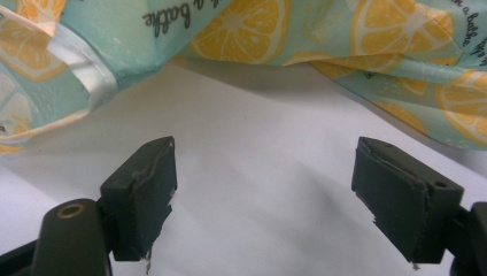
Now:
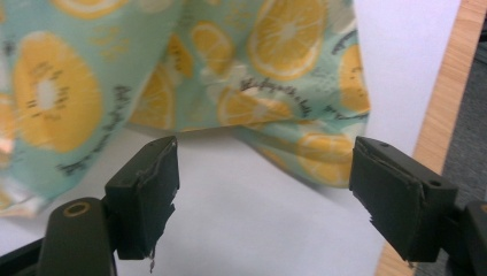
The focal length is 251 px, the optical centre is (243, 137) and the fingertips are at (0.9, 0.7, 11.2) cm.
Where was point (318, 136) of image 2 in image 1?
[485, 73]
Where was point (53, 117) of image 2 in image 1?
out of view
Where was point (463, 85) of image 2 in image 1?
out of view
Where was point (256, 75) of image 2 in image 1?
out of view
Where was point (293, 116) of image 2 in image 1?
[451, 41]
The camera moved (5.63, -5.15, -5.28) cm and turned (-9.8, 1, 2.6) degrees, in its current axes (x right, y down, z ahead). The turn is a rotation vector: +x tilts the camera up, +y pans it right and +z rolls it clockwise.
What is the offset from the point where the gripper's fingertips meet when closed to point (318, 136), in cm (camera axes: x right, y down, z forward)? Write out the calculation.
In image 1: (485, 73)
Lens distortion: small
Corrected for the turn = (485, 73) rotated by (9.8, -1, -2.6) degrees = (488, 15)
Shift in x = 488 - 318 = 170 px
Pixels from centre = 488 - 243 = 245 px
Depth = (focal length × move right - pixels from centre × move ahead) / shift = (251 × 5.63 - 245 × (-5.28)) / 170 = (1413.13 - (-1293.6)) / 170 = 2706.73 / 170 = 15.9 cm
Right of the camera = (x - centre x) × depth / focal length = (318 - 243) × 15.9 / 251 = 4.8 cm
Down from the camera = (y - centre y) × depth / focal length = (136 - 137) × 15.9 / 251 = -0.1 cm
Offset = (right, down, depth) - fingertips = (4.8, -0.1, 15.9) - (0.9, 0.7, 11.2) = (3.9, -0.8, 4.7) cm
Would closing now pinch that exact spot? no
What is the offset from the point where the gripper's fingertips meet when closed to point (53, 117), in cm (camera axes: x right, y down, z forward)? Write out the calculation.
In image 1: out of view, so can't triangulate
Depth ≈ 11.8 cm
Right of the camera = (x - centre x) × depth / focal length = (53 - 243) × 11.8 / 251 = -8.9 cm
Down from the camera = (y - centre y) × depth / focal length = (117 - 137) × 11.8 / 251 = -0.9 cm
Offset = (right, down, depth) - fingertips = (-8.9, -0.9, 11.8) - (0.9, 0.7, 11.2) = (-9.8, -1.6, 0.6) cm
Would closing now pinch that exact spot? no
